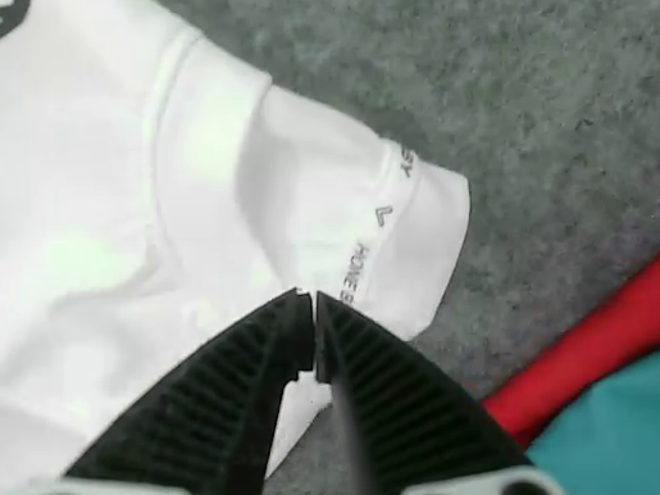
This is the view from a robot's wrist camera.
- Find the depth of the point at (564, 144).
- About 0.154 m
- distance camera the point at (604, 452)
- About 0.166 m
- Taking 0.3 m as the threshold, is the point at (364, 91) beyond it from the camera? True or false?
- False
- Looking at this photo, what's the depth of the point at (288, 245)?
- About 0.154 m
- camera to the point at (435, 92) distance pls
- About 0.149 m
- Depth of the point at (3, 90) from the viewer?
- About 0.147 m
